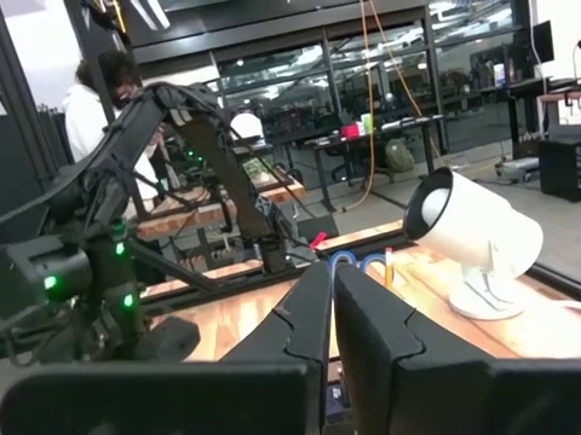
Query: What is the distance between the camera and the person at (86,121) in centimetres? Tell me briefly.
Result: That's 187 centimeters.
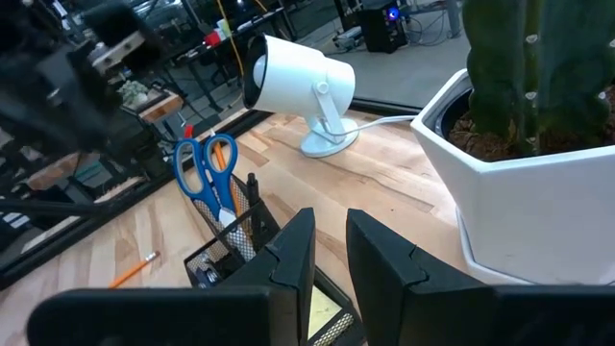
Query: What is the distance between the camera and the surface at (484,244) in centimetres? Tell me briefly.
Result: That's 21 centimeters.
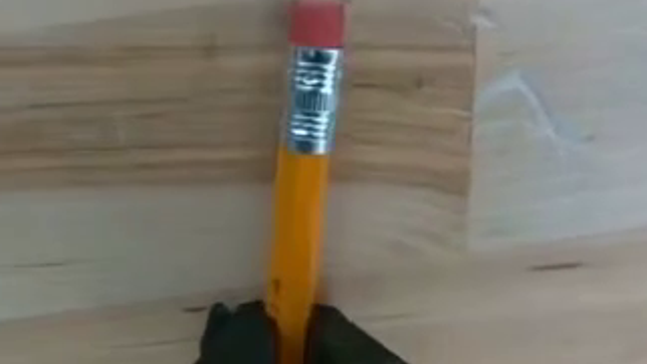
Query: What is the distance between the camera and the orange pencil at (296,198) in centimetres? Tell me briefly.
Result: That's 8 centimeters.
